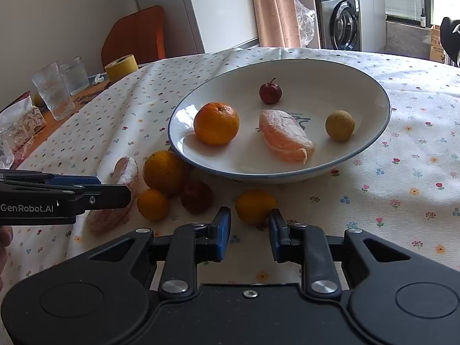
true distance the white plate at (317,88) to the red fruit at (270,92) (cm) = 5.6
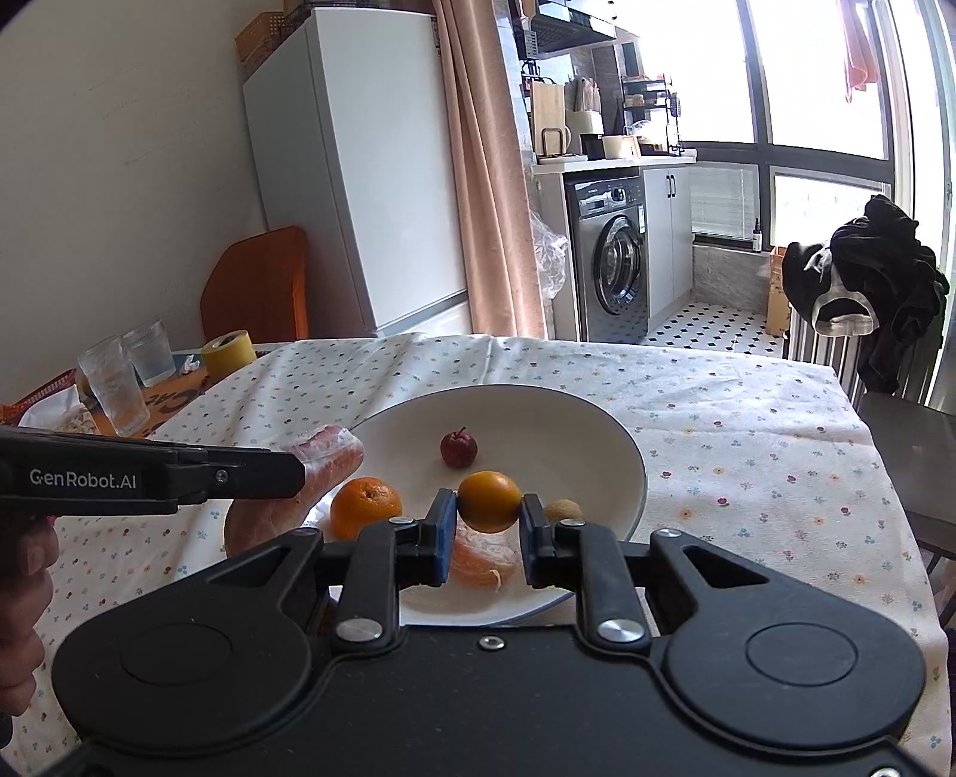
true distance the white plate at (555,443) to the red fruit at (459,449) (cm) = 6.7
